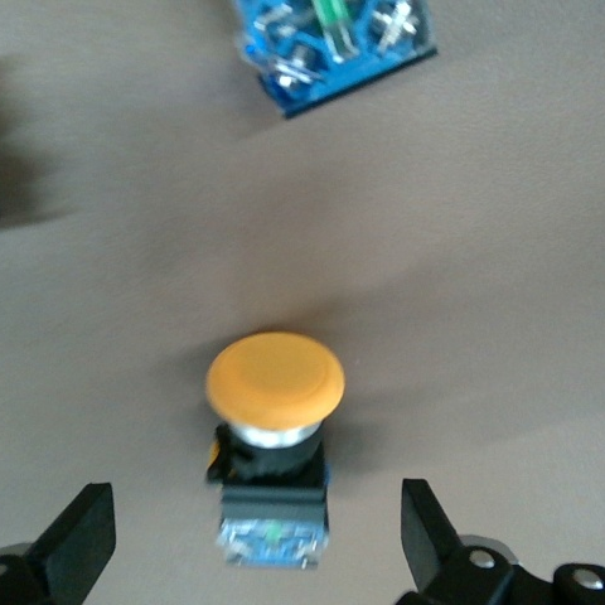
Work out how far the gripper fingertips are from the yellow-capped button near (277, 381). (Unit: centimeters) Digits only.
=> 5.0
